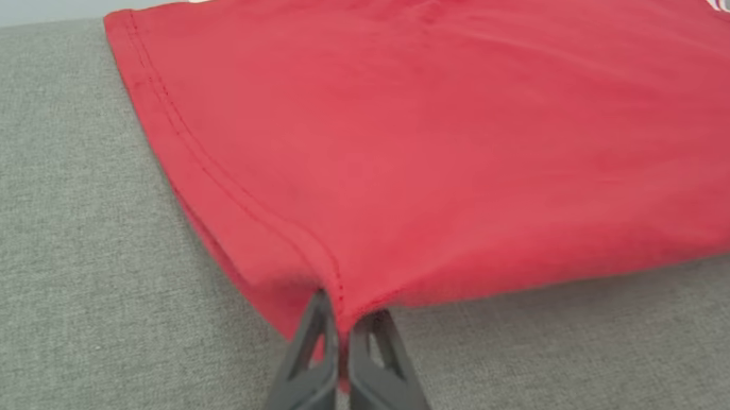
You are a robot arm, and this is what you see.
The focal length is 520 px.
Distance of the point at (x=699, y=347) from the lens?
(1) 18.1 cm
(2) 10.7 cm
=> 1
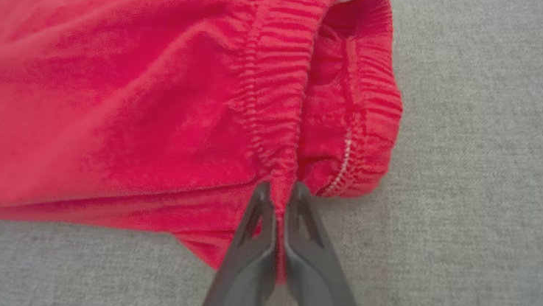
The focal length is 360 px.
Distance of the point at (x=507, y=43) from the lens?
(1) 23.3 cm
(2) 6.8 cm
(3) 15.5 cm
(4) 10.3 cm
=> 3
